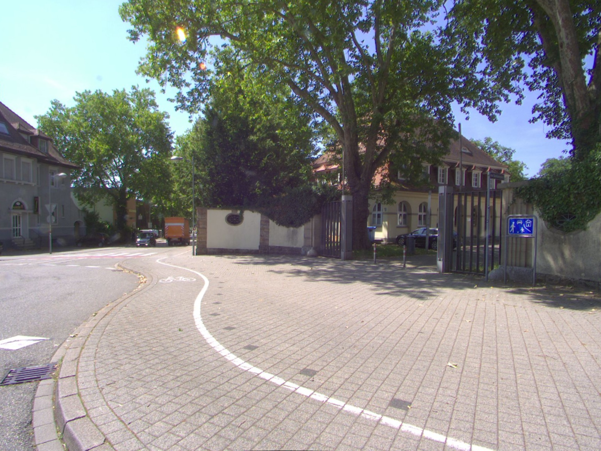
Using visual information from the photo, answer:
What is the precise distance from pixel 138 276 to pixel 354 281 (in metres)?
7.26

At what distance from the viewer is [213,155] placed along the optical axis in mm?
22066

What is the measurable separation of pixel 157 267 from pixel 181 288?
574 cm

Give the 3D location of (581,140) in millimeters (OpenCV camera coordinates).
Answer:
(8703, -2526, 11918)

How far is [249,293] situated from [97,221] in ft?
143

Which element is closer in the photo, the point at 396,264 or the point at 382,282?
the point at 382,282

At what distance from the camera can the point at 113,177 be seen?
4826cm

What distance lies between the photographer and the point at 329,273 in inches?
505

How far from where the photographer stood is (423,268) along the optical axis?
1489 cm

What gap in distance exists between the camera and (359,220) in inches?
848

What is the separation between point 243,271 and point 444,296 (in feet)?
23.4

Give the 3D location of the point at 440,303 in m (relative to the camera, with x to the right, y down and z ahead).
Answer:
(2.81, 1.52, 7.57)

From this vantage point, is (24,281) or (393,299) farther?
(24,281)

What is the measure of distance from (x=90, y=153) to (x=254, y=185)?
87.6ft

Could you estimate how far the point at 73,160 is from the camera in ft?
143

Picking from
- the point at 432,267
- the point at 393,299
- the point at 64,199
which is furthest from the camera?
the point at 64,199

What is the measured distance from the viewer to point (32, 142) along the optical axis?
3725 centimetres

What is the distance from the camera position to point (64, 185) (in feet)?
129

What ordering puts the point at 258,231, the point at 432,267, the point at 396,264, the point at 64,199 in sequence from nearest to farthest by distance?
the point at 432,267, the point at 396,264, the point at 258,231, the point at 64,199

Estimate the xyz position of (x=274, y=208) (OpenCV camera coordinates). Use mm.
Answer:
(-1536, -972, 21568)

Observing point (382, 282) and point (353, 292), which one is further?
point (382, 282)

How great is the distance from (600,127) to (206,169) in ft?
60.6

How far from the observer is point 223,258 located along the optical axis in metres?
19.2
